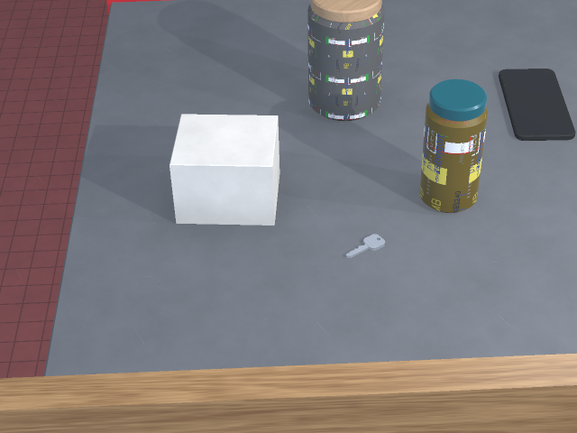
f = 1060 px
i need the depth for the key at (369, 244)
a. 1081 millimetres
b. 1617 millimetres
a
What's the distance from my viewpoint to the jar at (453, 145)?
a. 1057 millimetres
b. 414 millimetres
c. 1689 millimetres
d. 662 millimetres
a
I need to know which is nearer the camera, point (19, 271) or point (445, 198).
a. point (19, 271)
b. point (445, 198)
b
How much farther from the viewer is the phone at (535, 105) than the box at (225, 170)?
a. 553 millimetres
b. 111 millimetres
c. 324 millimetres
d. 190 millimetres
d
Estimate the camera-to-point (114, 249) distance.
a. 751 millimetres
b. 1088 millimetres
b
